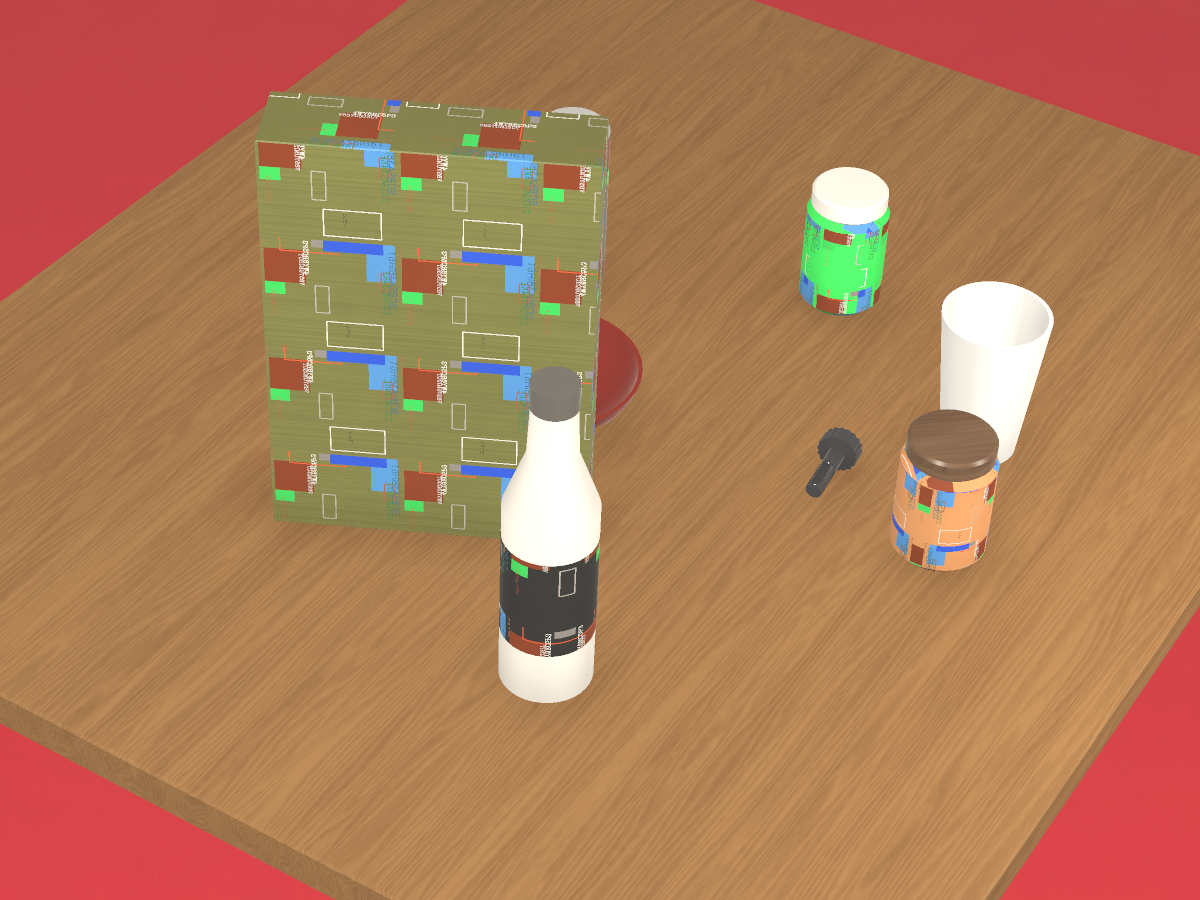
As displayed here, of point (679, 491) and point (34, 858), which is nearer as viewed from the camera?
point (679, 491)

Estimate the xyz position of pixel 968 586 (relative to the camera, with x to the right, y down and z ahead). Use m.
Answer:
(0.241, 0.089, 1.834)

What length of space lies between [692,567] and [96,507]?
398 millimetres

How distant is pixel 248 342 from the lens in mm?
2004

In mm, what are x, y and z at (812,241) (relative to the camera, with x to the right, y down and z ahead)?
(153, -150, 2021)

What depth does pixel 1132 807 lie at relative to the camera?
2.823 m

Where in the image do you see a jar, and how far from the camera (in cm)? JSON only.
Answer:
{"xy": [845, 241], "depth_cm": 200.3}

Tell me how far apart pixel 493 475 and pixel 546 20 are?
656 millimetres

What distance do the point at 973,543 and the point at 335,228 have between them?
0.467 m

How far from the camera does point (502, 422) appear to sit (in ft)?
5.865

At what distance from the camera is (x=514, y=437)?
70.67 inches

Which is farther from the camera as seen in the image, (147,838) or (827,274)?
(147,838)

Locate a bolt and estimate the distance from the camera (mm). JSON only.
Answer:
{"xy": [834, 458], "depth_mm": 1898}

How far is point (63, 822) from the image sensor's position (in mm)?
2755

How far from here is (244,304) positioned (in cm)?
203.8

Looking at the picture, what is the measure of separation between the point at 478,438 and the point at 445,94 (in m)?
0.542

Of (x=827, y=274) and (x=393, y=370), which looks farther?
(x=827, y=274)

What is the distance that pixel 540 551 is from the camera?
1657 millimetres

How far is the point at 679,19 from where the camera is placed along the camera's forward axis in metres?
2.362
